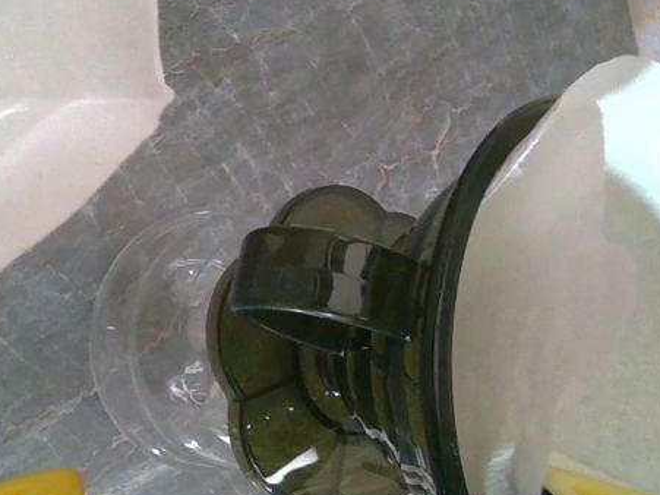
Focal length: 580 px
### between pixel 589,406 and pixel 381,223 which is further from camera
Pixel 381,223 is deeper.

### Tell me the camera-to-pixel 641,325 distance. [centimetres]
The camera is 11.3 cm from pixel 641,325.

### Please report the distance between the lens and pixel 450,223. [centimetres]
It's about 9.1 cm away.

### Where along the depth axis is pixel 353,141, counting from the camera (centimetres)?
32.0 cm, roughly.

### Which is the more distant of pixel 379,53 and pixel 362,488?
Pixel 379,53.

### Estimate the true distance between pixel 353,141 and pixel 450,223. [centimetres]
Looks like 23.5 cm.

